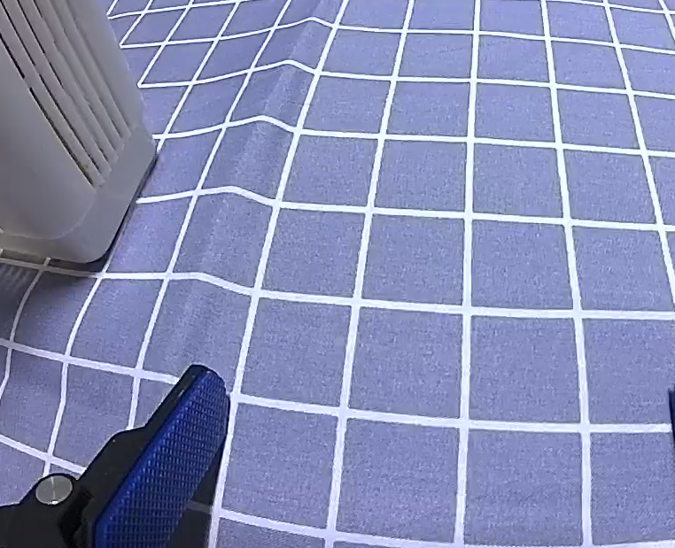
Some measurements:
Input: The tablecloth at <494, 188> — depth?
Output: 143 mm
Input: Point <282, 82> — depth?
Output: 178 mm
Input: Point <393, 349> — depth?
Output: 124 mm
